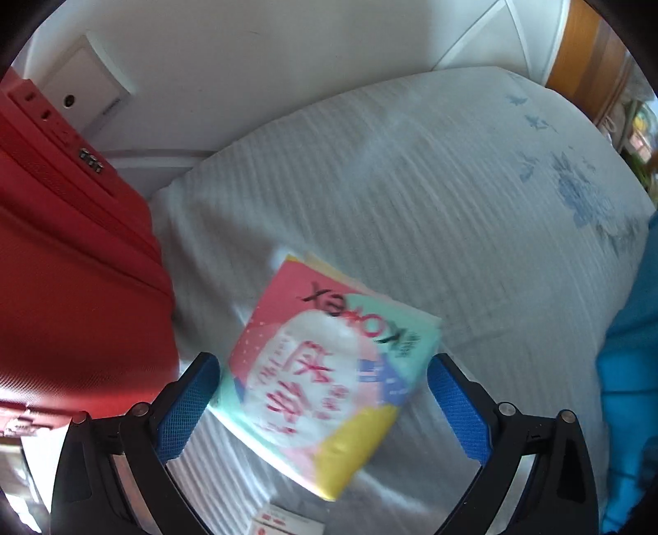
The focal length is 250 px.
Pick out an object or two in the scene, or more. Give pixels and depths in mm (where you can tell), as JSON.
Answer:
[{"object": "red case", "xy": [74, 288]}, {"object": "tissue pack", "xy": [325, 370], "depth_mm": 83}]

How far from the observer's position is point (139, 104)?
4.57 inches

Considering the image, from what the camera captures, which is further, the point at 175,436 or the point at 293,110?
the point at 293,110

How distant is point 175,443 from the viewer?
60 mm

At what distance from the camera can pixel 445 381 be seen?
0.087 meters

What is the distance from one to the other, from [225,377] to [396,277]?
0.095 metres

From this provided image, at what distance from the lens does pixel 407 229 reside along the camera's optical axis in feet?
0.452

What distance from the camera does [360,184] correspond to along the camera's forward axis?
151mm

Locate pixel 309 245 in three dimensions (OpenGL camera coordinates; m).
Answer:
(-0.008, 0.020, -0.138)

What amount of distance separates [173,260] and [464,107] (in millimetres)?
270

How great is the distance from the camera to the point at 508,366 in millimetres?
106

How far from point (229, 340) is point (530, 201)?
0.722ft

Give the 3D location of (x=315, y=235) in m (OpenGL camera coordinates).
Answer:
(-0.005, 0.025, -0.140)

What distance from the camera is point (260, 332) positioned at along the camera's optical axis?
94 millimetres

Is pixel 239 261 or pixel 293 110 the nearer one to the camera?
pixel 239 261

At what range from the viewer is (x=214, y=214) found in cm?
15.4

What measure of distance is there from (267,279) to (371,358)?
0.075m

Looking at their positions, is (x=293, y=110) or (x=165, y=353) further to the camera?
(x=293, y=110)
